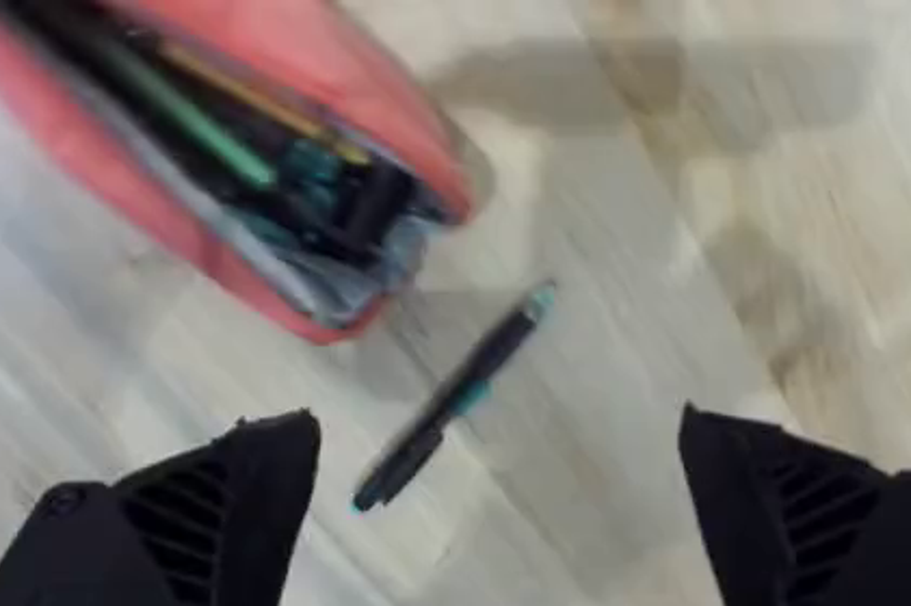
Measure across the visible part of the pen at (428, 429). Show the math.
Real size ≈ 14.3 cm
Opposite edges: (358, 510), (555, 285)
Size in the image = √((555 − 358)² + (510 − 285)²) = 299 px
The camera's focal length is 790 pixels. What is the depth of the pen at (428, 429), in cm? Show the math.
Depth = focal length × real size / size in the image = 790 × 14.3 / 299 = 37.8 cm
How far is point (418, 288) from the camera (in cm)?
35.1
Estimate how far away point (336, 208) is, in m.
0.31
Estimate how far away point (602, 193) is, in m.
0.34
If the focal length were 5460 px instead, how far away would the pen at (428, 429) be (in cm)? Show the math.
Depth = focal length × real size / size in the image = 5460 × 14.3 / 299 = 261.1 cm
